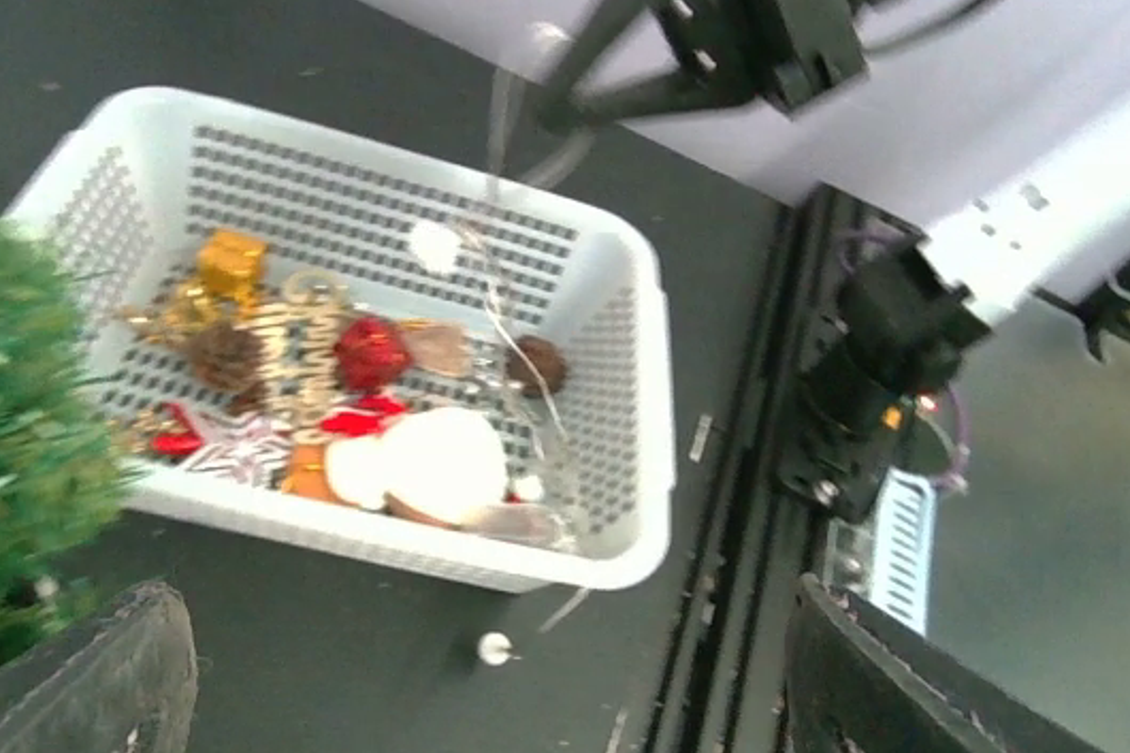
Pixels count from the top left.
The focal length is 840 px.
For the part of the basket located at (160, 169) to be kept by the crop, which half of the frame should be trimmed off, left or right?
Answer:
right
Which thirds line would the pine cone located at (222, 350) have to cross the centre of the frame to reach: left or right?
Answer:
right
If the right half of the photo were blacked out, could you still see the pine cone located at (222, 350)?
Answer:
yes
